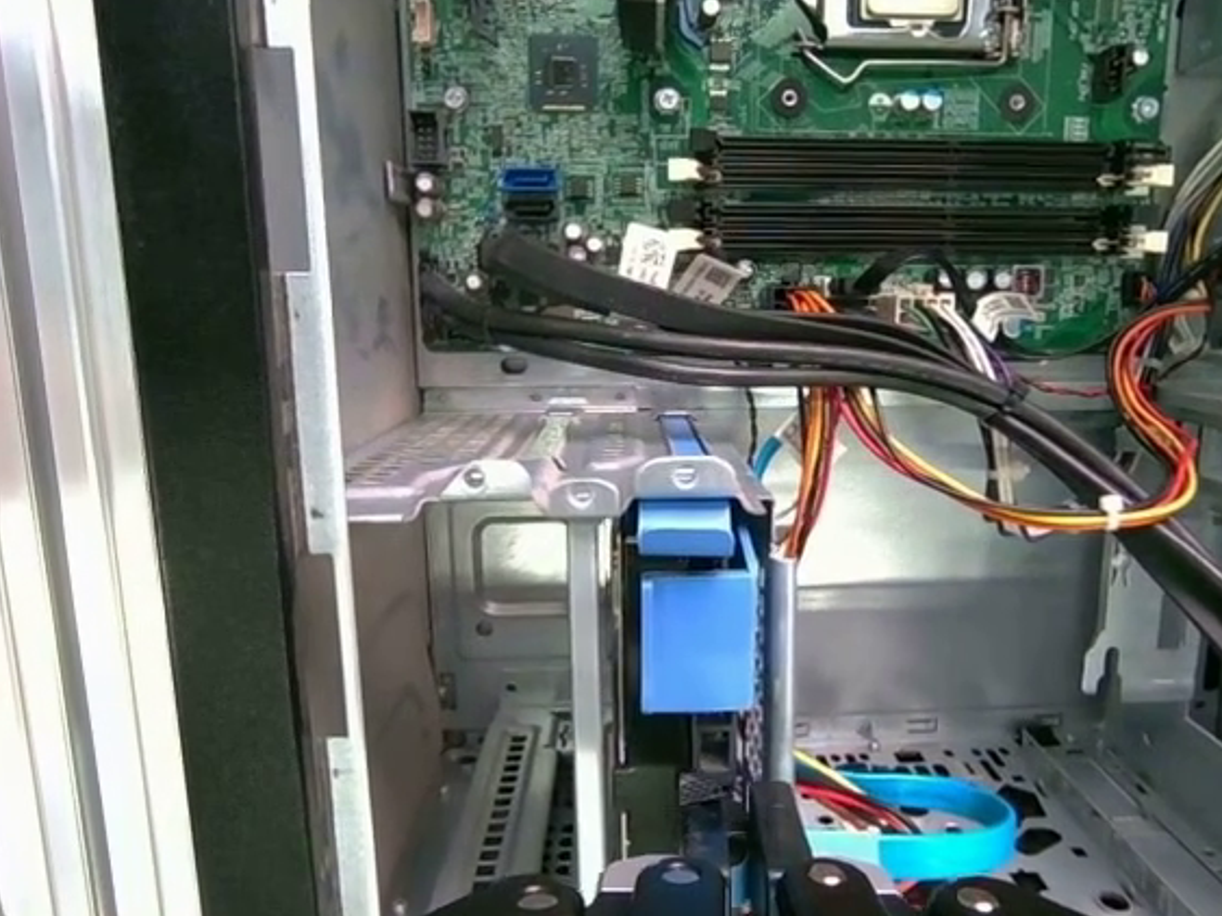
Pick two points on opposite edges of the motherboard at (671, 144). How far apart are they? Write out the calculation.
Real size: about 24.0 cm
Edge pixels: (409, 144), (1157, 144)
Size in the image = 1157 - 409 = 748 px
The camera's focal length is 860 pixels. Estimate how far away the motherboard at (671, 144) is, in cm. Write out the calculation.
Distance = focal length * real size / size in the image = 860 * 24.0 / 748 = 27.6 cm
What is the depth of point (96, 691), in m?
0.317
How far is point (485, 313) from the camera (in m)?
0.239
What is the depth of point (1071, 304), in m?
0.294
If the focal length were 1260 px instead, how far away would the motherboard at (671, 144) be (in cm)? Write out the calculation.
Distance = focal length * real size / size in the image = 1260 * 24.0 / 748 = 40.4 cm
